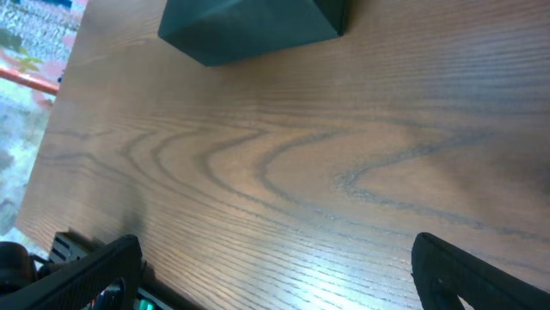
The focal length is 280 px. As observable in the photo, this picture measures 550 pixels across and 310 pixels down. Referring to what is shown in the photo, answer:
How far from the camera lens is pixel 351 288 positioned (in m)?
0.22

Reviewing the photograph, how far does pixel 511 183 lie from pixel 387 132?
3.47 inches

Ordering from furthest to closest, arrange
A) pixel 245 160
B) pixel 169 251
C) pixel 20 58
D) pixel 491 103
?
pixel 20 58 → pixel 169 251 → pixel 245 160 → pixel 491 103

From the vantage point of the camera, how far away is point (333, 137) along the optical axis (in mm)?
260

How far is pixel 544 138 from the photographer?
17.5 cm

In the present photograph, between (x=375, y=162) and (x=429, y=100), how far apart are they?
0.208 ft

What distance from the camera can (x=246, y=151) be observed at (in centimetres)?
31.9

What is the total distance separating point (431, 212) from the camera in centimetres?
20.0

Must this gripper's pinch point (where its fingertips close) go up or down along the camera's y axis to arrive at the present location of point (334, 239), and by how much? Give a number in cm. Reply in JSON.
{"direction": "down", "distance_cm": 3.8}

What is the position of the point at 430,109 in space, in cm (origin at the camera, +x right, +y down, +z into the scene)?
(12.4, -3.4, 21.7)

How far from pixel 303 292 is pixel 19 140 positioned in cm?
112.3

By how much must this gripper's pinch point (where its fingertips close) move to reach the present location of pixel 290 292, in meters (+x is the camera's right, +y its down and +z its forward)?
(0.017, 0.089, 0.153)

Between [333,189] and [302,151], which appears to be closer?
[333,189]

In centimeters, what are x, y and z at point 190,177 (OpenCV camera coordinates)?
(-10.7, 3.1, 36.4)

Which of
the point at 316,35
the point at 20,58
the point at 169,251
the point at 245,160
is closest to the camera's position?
the point at 316,35

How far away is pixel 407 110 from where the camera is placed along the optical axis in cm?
22.7

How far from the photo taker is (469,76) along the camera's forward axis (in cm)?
20.7

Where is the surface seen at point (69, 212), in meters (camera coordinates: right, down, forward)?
(-0.412, 0.118, 0.560)

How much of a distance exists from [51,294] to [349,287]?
209 mm

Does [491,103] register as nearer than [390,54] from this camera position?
Yes

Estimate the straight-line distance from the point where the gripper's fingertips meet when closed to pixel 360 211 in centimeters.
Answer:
15.4

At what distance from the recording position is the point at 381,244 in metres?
0.21

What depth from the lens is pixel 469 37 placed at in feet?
0.70

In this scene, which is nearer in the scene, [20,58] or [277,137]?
[277,137]

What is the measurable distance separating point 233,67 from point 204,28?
0.08 metres

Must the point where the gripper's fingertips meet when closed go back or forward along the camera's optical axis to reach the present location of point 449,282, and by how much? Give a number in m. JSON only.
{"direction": "back", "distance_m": 0.019}

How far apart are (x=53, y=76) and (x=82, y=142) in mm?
572
